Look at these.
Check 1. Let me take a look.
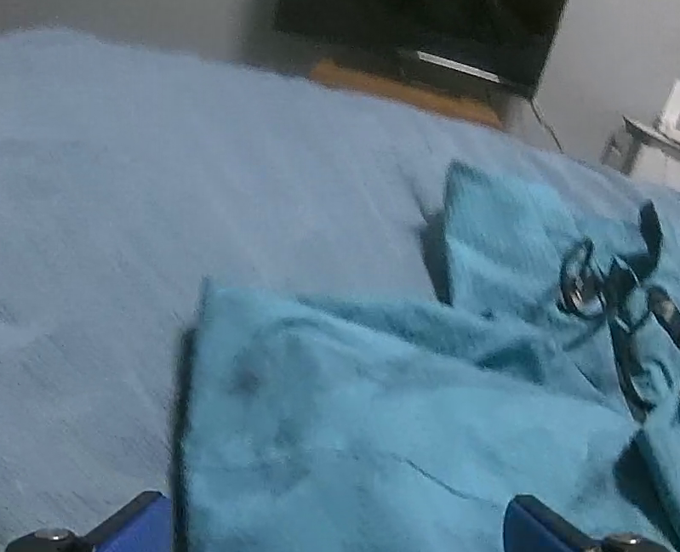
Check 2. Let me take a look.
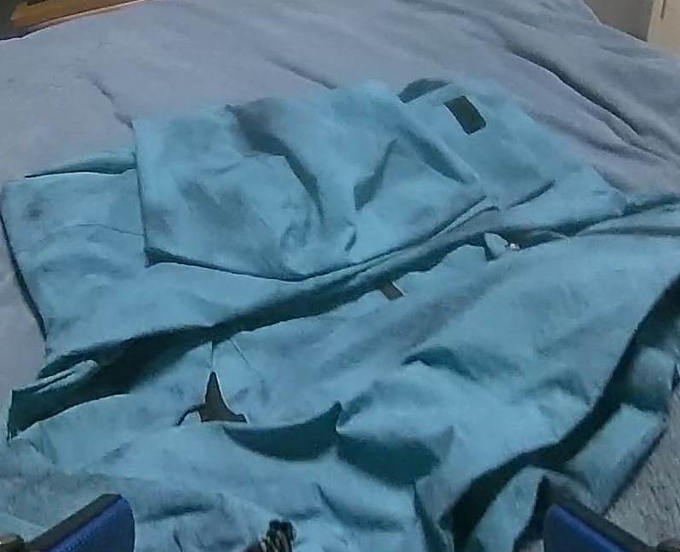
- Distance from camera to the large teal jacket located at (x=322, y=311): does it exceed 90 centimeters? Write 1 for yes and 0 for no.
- 0
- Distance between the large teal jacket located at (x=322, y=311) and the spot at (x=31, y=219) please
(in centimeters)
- 32.7 centimeters.
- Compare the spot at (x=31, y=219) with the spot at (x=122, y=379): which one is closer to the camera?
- The spot at (x=122, y=379).
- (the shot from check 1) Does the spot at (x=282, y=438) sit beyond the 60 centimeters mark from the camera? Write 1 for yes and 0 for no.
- 0
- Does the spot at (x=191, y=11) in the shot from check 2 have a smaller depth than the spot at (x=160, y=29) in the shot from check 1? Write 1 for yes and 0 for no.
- 1
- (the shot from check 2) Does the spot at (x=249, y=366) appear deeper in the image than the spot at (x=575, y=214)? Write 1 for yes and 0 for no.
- 0
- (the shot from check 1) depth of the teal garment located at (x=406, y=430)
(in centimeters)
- 33.6 centimeters.
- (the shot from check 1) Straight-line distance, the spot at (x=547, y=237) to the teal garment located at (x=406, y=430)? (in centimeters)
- 26.6 centimeters.
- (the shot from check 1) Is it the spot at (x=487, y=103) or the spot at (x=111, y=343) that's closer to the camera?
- The spot at (x=111, y=343).
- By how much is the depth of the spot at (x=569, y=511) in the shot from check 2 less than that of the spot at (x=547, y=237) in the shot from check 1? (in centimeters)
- 40.8 centimeters.
